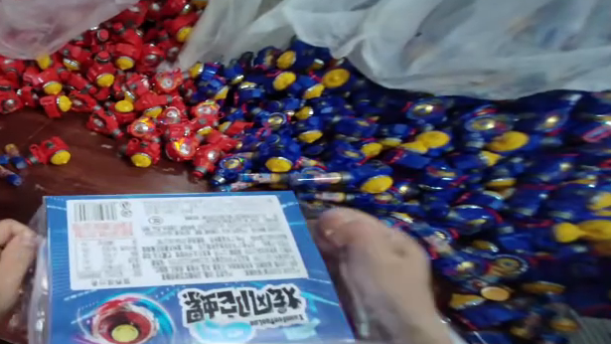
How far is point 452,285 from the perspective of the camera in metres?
0.699

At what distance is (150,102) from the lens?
62.2 cm

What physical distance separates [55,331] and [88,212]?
10.7 cm

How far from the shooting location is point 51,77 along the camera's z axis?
1.716 ft

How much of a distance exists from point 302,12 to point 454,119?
0.397m

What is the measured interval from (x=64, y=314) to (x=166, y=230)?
0.104 metres

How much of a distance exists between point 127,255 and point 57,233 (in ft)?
0.176

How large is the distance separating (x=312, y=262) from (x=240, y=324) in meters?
0.084

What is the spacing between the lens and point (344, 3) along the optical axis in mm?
714

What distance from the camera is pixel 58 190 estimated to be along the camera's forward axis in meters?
0.432

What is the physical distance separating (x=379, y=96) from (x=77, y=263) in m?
0.759

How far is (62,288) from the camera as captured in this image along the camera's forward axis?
146mm

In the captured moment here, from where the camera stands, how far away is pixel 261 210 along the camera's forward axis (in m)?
0.272

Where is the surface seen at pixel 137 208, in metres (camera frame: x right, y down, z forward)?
(-0.103, 0.029, 0.211)

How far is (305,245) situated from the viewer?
27.2 cm

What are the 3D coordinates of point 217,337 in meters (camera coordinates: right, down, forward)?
(-0.039, 0.134, 0.189)

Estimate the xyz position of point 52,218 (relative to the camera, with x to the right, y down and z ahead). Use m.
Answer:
(-0.152, 0.035, 0.170)

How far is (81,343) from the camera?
136 mm
